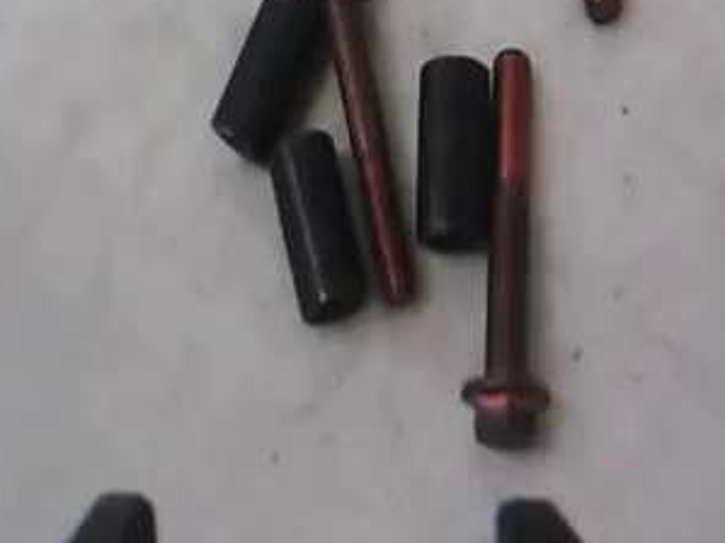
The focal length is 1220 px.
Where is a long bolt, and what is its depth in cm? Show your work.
Position in the image: (507, 401)
Edges: (506, 49), (506, 447)
Size in the image = 447 − 49 = 398 px
True size ≈ 8.4 cm
Depth = focal length × true size / size in the image = 1220 × 8.4 / 398 = 25.7 cm
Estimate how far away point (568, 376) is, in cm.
25.1
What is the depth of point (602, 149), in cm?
25.9
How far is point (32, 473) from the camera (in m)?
0.277
